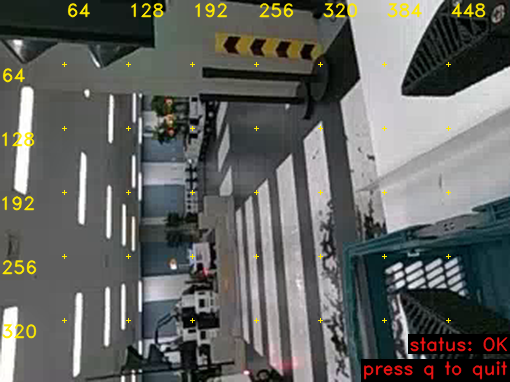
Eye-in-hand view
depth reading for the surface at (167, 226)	13.41 metres.
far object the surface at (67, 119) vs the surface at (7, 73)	The surface at (67, 119).
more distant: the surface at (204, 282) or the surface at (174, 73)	The surface at (204, 282).
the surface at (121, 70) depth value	2.68 metres.
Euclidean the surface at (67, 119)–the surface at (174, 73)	3.37 metres.
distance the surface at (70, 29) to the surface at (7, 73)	1.48 metres.
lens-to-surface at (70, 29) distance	1.55 metres.
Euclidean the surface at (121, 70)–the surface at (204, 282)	7.97 metres.
